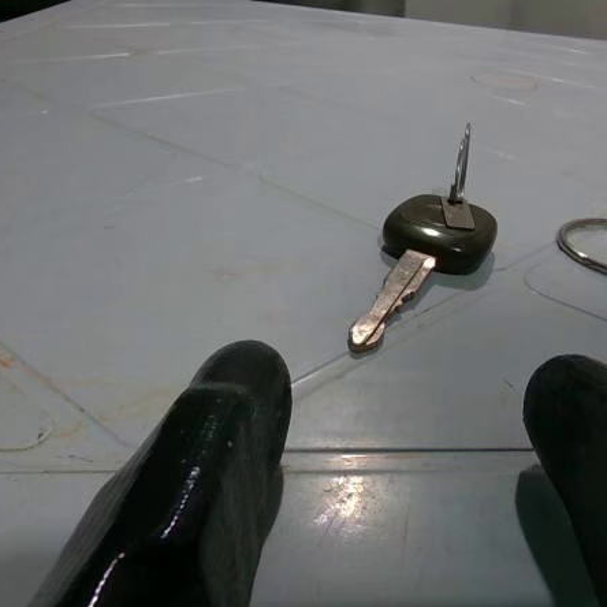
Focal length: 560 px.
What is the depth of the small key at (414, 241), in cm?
19.3
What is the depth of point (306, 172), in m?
0.245
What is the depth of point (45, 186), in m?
0.210
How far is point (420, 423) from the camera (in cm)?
12.6
